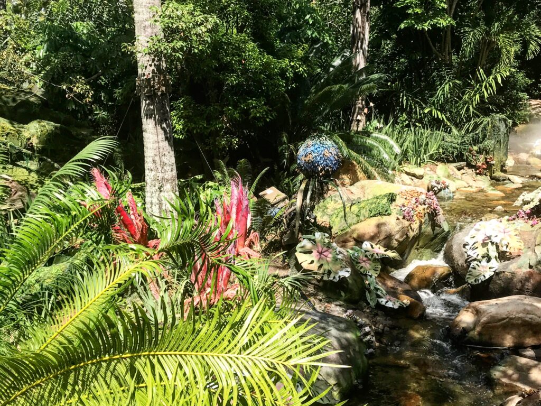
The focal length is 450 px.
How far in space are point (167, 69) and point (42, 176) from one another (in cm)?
253

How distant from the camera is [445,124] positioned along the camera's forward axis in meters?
12.0

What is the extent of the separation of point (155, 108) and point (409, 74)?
1018 centimetres

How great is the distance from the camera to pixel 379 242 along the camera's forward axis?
611 centimetres

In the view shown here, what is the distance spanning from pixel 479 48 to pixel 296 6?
5.78m

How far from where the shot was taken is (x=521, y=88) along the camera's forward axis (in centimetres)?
1288

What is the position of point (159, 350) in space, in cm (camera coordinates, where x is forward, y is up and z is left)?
(160, -52, 39)

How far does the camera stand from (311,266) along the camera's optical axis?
5.18 metres

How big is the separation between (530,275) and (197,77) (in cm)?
568

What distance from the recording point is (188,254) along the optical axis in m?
2.25

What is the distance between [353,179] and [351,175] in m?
0.09

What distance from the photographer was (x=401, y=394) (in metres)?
3.82

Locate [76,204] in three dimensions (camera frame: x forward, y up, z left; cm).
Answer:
(255, -1, 109)

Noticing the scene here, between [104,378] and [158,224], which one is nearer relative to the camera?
[104,378]

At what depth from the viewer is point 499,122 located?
11047 millimetres

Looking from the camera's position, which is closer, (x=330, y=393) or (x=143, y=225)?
(x=330, y=393)

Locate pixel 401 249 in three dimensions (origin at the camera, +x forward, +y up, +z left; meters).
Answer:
(6.29, -0.65, -1.81)

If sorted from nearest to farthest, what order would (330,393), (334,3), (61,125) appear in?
(330,393) < (61,125) < (334,3)

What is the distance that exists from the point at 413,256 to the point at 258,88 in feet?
13.0

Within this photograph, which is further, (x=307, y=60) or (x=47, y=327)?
(x=307, y=60)

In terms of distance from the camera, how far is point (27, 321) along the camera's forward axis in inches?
96.1

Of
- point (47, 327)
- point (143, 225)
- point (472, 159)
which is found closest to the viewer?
point (47, 327)

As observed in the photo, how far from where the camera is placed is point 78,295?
87.8 inches
